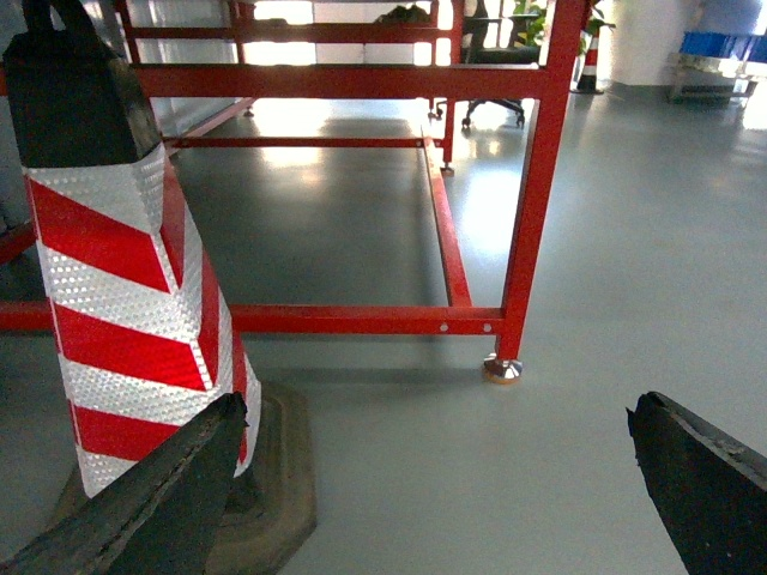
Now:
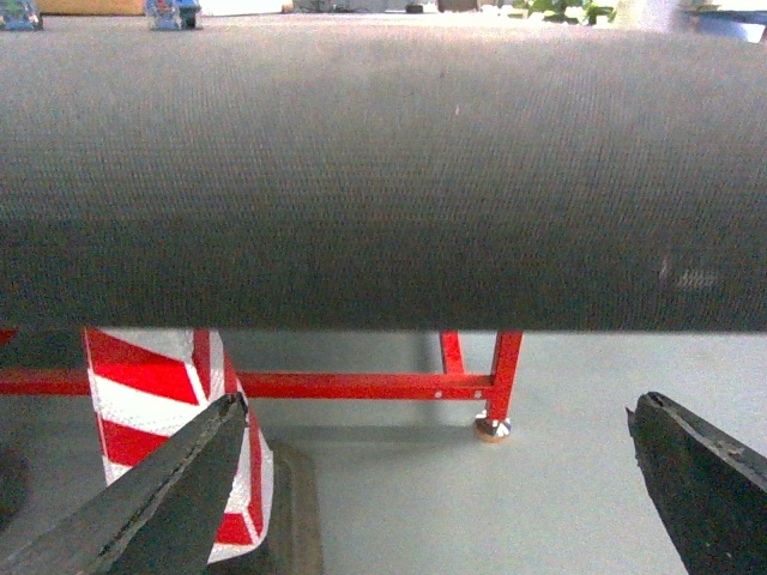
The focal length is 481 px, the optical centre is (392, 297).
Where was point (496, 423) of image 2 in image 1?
[506, 363]
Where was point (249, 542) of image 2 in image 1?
hidden
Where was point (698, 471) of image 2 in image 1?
on the gripper
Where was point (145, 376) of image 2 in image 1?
[105, 250]
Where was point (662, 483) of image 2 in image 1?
on the gripper
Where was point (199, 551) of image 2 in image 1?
on the gripper
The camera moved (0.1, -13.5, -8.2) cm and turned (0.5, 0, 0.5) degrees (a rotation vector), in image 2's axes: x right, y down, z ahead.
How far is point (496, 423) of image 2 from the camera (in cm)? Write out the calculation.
Match in image 1: (506, 363)
Lens distortion: small
Corrected for the turn = (506, 363) rotated by (-0.5, 0, -0.5) degrees = (507, 366)
Shift in y = 366 − 423 = -57 px
Pixels from centre = 366 − 297 = 69 px
Depth = (focal length × move down − pixels from centre × move ahead) ÷ shift = (481 × (-13.5) − 69 × (-8.2)) ÷ (-57) = (-6493.5 − (-565.8)) ÷ (-57) = -5927.7 ÷ (-57) = 104.0 cm
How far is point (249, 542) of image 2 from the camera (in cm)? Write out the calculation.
Match in image 1: hidden, so can't triangulate
Estimated depth ≈ 70.2 cm
